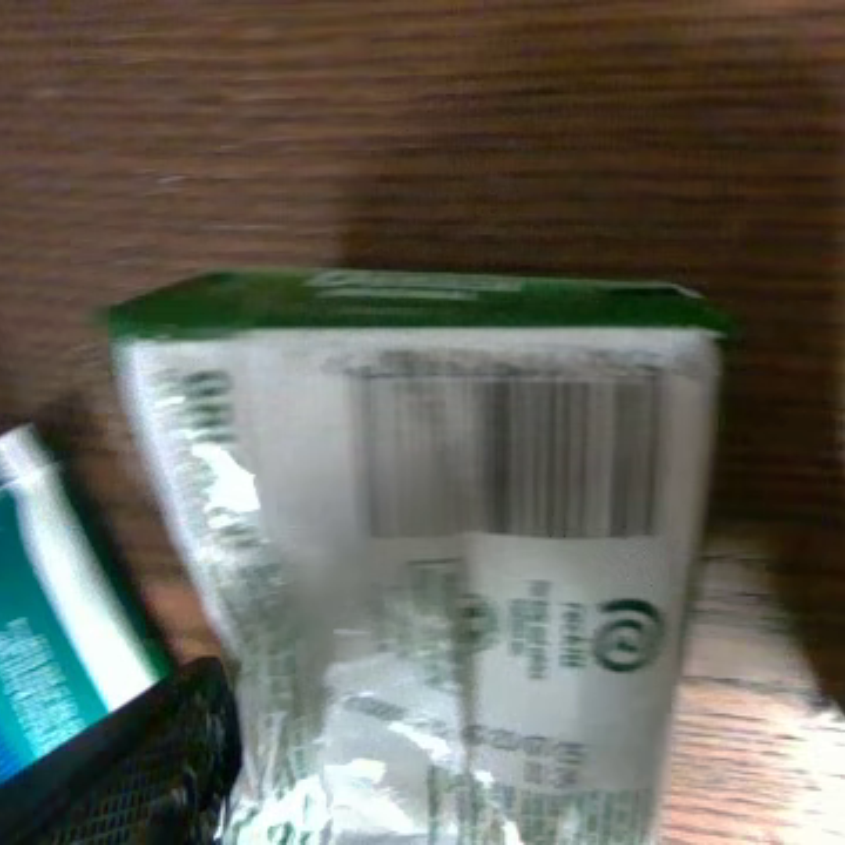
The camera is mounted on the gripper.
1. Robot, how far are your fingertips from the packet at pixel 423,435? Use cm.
Approx. 4.4 cm.
